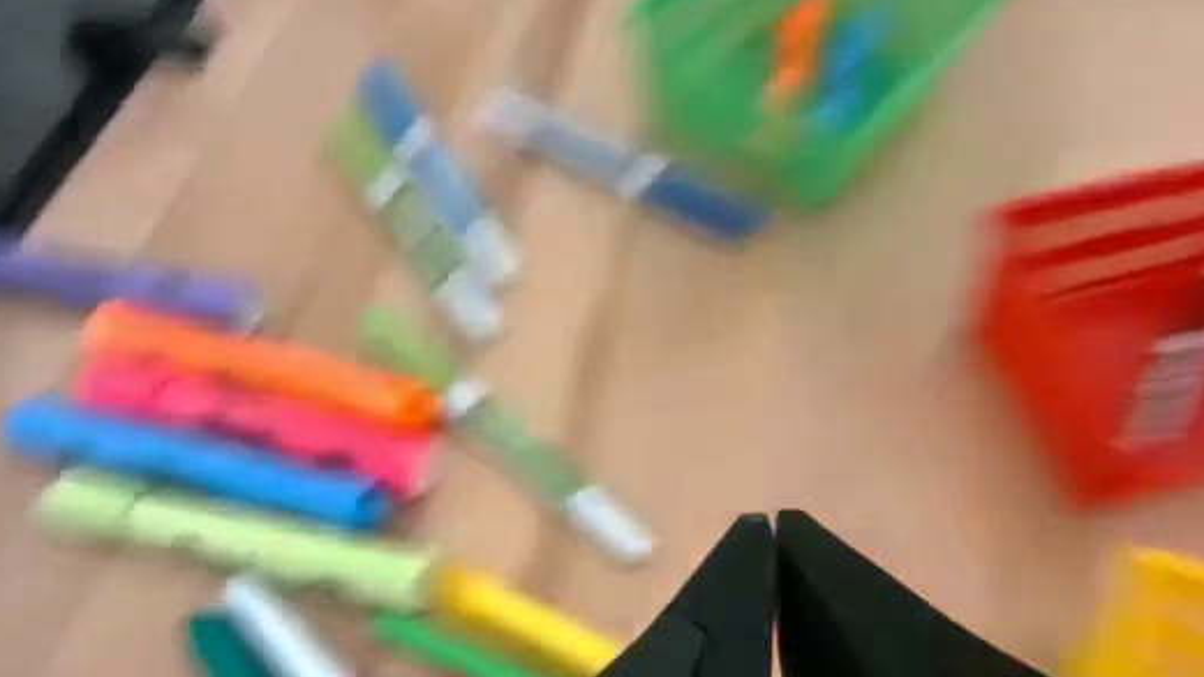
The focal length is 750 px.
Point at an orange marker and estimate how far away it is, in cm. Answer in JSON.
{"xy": [290, 370], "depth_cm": 25.1}
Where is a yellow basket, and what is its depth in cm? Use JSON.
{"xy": [1200, 636], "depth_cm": 19.9}
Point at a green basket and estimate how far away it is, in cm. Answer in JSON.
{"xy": [784, 155], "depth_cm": 30.6}
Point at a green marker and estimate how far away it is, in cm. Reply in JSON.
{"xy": [394, 340], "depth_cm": 27.6}
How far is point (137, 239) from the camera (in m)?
0.29
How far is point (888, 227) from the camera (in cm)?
32.6
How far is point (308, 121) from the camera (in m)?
0.33
